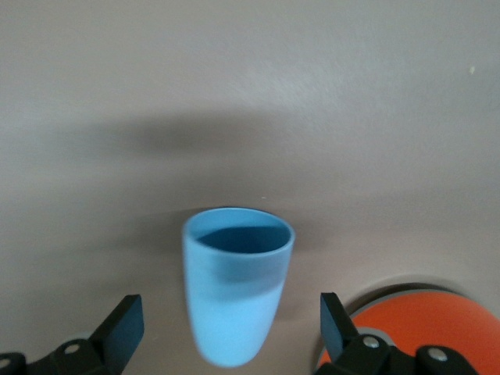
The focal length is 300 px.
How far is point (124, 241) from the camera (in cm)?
25.2
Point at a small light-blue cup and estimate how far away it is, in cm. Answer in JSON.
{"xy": [238, 269], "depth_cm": 19.5}
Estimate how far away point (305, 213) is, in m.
0.25
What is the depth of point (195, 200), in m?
0.24
